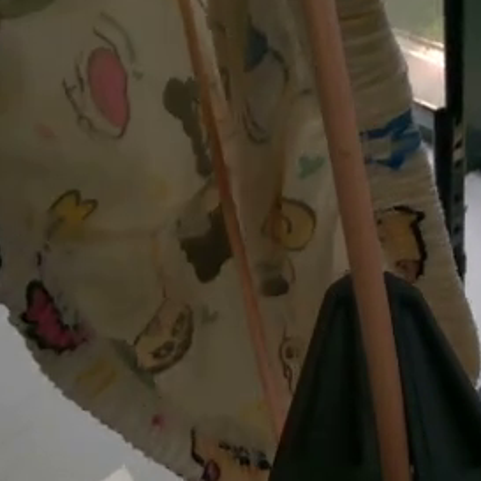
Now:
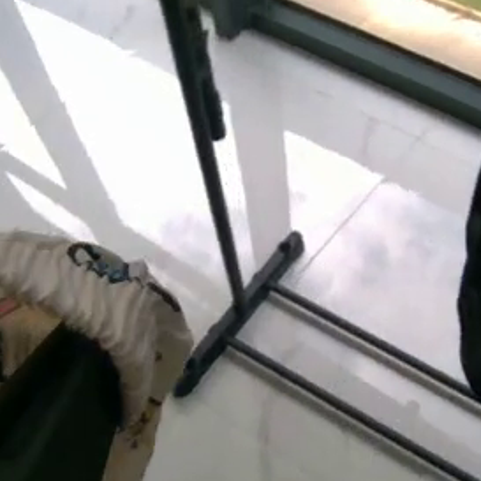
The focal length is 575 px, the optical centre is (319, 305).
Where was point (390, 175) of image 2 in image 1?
out of view
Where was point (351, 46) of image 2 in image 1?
out of view
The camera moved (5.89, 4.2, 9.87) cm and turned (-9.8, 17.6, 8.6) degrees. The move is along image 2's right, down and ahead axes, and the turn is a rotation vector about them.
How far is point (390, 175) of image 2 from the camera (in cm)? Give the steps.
Same point in image 1: out of view, so can't triangulate
Estimated depth ≈ 140.6 cm
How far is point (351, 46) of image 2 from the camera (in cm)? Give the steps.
Same point in image 1: out of view, so can't triangulate
Estimated depth ≈ 157.7 cm
